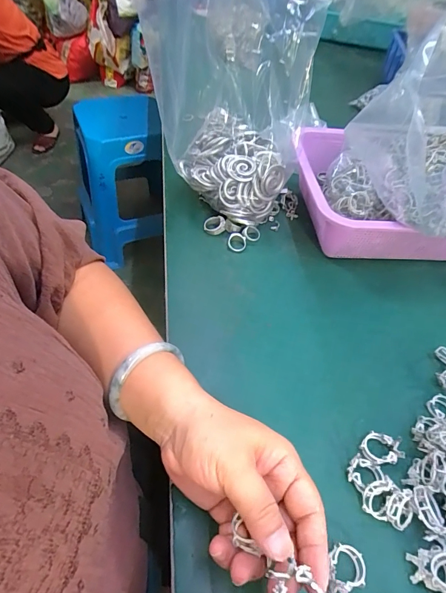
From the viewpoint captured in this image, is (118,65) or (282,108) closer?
(282,108)

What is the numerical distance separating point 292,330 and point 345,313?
0.070 metres

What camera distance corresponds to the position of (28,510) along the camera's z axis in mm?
161

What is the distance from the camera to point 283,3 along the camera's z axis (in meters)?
0.353

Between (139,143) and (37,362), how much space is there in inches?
41.06

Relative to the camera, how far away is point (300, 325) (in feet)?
1.283

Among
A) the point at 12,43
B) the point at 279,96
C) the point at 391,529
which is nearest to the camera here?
the point at 391,529

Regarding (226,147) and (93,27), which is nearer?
(226,147)

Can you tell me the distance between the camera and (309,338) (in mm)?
384

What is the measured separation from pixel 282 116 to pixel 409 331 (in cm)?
29.6

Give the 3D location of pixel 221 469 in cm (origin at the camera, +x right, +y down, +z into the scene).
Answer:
(-0.1, 10.0, 20.4)

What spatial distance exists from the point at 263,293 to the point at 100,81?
238.0 cm

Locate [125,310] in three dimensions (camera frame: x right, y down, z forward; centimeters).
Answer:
(-8.3, 1.2, 30.4)

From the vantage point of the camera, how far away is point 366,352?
14.94 inches

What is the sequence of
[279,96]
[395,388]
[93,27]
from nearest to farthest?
[395,388] → [279,96] → [93,27]

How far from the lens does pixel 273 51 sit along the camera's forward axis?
369 millimetres

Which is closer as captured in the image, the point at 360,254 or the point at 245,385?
the point at 245,385

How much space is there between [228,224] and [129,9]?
2.017 meters

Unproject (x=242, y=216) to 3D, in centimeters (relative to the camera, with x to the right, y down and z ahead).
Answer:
(2.6, -10.2, 46.1)

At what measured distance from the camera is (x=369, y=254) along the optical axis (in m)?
0.465

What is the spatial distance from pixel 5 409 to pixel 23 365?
0.024m

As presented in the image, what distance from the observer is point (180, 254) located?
1.441 feet

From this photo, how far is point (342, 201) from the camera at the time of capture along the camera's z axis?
0.440m
